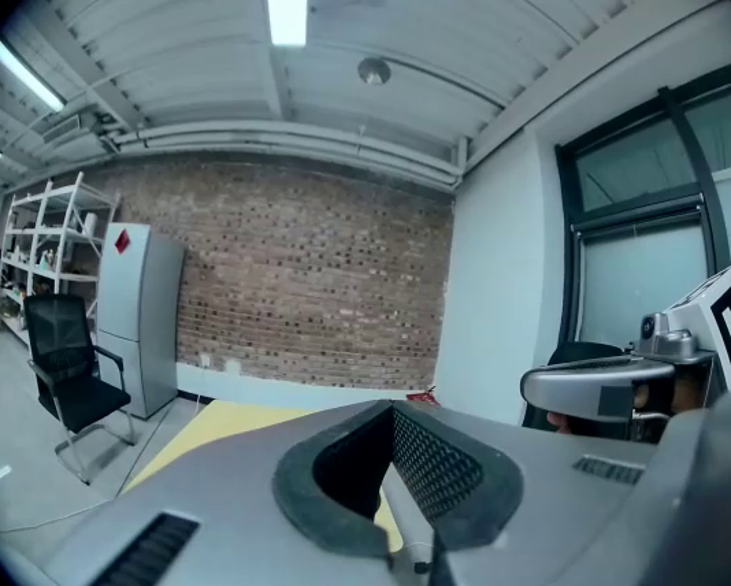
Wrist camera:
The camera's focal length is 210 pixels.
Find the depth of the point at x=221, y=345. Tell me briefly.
The scene depth at the point at x=221, y=345 is 1.70 m.

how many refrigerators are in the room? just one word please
one

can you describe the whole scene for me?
it's an indoor room with a brick wall at the back, a white ceiling with pipes and lights, and a dark-framed window on the right. on the left there's a black mesh chair, a tall grey fridge and white shelves full of stuff. a grey gripper fills the bottom of the view, with a yellow surface behind it.

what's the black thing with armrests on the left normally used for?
sitting on

